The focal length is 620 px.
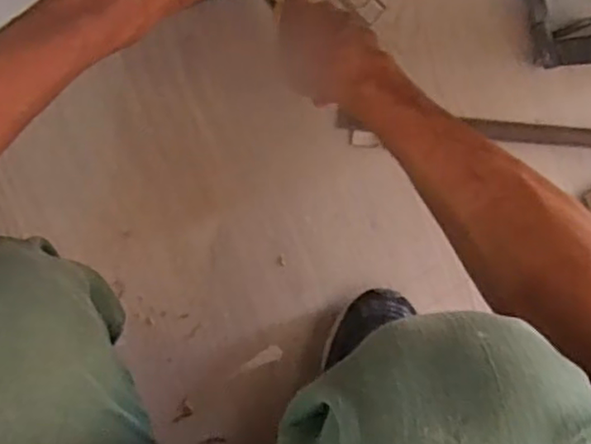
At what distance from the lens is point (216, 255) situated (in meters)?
0.589

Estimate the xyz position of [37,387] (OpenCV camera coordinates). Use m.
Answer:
(-0.098, 0.063, 0.242)

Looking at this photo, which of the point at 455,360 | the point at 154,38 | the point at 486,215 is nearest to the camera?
the point at 455,360

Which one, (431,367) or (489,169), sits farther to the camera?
(489,169)

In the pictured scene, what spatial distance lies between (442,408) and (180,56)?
18.68 inches

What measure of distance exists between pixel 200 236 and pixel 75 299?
327 millimetres

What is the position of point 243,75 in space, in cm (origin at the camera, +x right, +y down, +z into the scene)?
(-4.9, -13.7, 58.1)

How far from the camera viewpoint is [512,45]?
1.916 feet

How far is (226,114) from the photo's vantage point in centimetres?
58.4

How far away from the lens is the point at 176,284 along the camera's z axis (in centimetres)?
58.6

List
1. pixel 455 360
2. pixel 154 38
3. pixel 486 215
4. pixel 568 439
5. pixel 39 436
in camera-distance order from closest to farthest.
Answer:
pixel 568 439
pixel 455 360
pixel 39 436
pixel 486 215
pixel 154 38

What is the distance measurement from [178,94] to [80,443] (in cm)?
38.5

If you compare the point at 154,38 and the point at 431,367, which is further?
the point at 154,38

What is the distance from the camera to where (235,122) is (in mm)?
584

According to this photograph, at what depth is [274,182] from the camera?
23.11 inches

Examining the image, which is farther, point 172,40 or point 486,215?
point 172,40

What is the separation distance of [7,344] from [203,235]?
35.1 centimetres

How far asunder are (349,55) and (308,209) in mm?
209

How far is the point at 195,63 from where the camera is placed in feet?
1.899

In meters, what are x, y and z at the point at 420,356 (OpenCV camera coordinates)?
(0.039, 0.042, 0.193)

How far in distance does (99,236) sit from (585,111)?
1.571 feet

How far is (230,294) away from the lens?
0.593 meters

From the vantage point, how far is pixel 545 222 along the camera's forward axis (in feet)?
1.016
